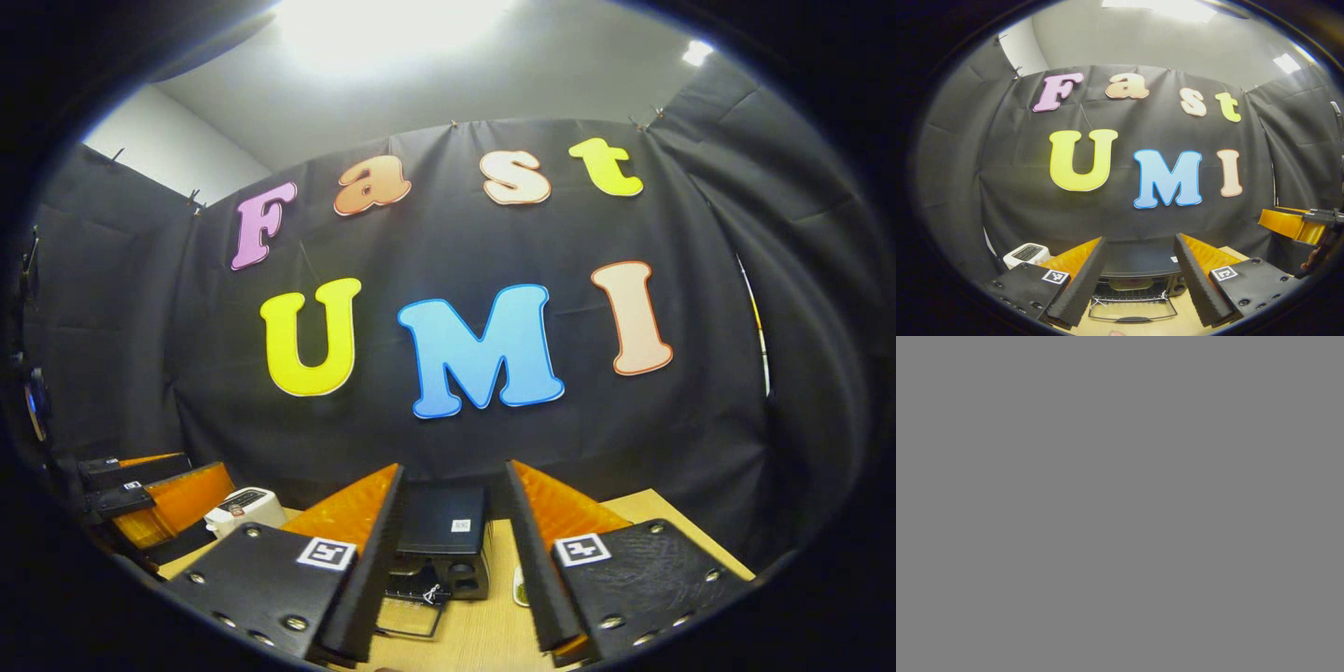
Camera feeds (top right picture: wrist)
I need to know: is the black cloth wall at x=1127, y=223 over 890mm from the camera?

no

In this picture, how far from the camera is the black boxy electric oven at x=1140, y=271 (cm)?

35.0cm

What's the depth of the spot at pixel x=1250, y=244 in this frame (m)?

0.629m

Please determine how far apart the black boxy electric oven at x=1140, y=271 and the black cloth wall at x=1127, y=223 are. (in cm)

33.6cm

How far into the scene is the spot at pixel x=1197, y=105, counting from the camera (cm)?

75.8cm

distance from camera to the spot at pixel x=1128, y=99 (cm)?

76.1cm

